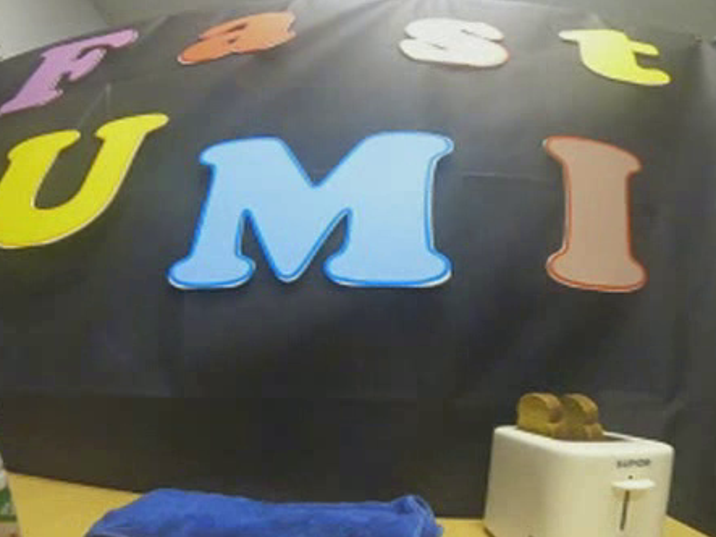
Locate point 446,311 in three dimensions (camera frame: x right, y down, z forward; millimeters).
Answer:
(108, 58, 621)

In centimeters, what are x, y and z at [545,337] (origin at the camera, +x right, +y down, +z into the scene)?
(23.6, 9.1, 61.4)

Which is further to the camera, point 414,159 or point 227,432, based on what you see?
point 414,159

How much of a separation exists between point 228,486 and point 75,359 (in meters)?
0.299

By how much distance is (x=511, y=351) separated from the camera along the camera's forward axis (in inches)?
24.12

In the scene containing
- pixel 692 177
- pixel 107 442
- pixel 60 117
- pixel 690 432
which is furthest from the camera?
pixel 60 117

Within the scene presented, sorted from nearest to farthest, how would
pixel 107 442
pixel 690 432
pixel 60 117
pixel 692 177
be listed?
1. pixel 690 432
2. pixel 107 442
3. pixel 692 177
4. pixel 60 117

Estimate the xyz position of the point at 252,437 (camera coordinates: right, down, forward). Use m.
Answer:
(-0.134, 0.232, 0.596)

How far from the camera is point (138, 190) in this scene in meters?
0.722

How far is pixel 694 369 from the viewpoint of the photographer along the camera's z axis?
0.583 m

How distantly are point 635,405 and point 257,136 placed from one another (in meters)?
0.689

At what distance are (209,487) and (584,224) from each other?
646 mm

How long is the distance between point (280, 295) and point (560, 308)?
35.5cm

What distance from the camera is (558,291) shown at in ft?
2.070

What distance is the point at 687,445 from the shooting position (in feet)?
1.808

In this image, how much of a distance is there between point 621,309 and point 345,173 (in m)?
0.426

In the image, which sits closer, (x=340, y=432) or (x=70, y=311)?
(x=340, y=432)

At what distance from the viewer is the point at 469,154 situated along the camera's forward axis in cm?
71.5

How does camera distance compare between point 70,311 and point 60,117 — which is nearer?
point 70,311

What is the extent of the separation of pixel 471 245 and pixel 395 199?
0.121 metres

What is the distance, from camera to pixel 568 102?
775mm

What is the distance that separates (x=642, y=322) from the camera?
2.026 feet

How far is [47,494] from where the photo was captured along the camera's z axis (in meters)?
0.549
